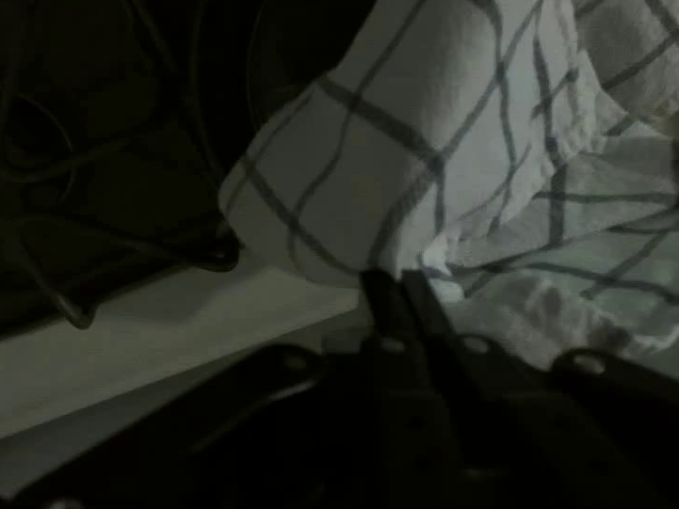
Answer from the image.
Along the camera's viewing axis, the point at (x=423, y=345) is 5.3 in out.
Along the camera's viewing axis, the pan at (x=308, y=17) is 11.9 in out.
Along the camera's viewing axis, the point at (x=19, y=330) is 16.9 in out.
